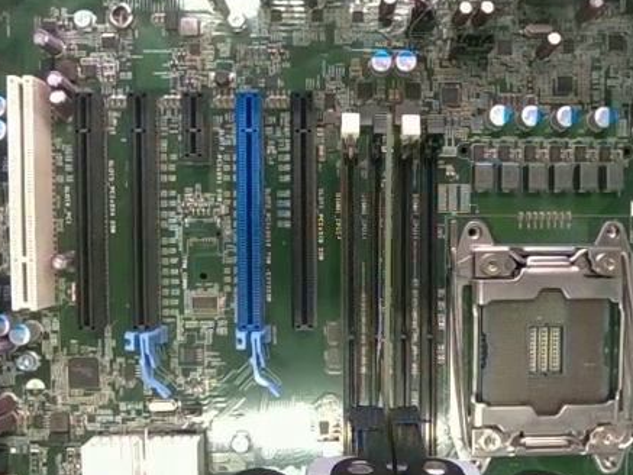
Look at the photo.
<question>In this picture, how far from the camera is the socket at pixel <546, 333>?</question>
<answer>22.2 centimeters.</answer>
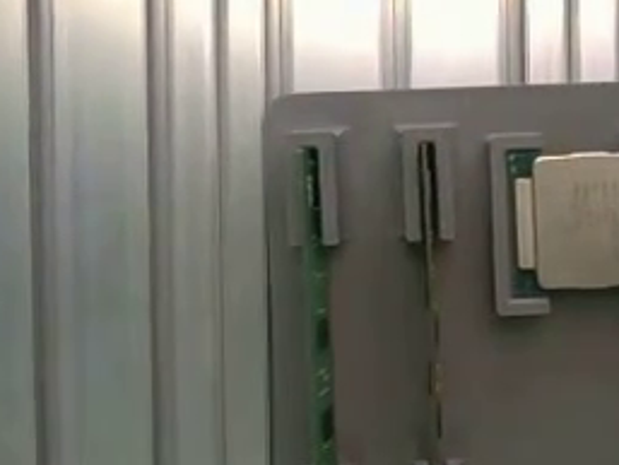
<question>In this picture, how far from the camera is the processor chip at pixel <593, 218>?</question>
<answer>29.5 centimeters.</answer>
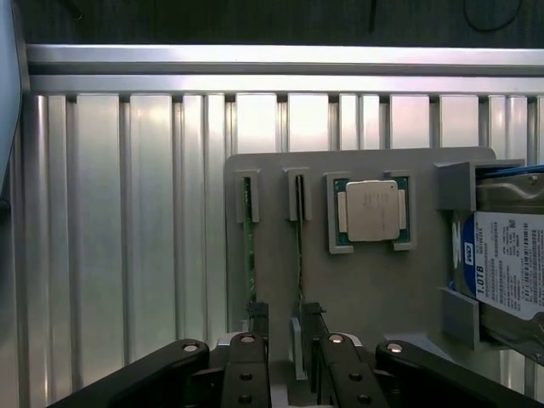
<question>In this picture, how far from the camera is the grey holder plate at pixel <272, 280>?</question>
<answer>24.9 centimeters.</answer>
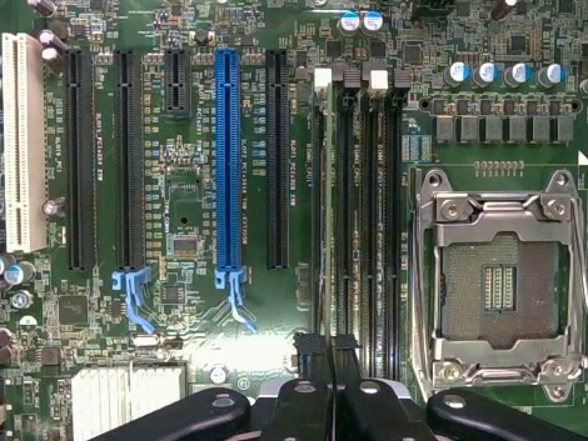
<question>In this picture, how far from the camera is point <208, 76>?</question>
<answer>20.7 centimeters.</answer>
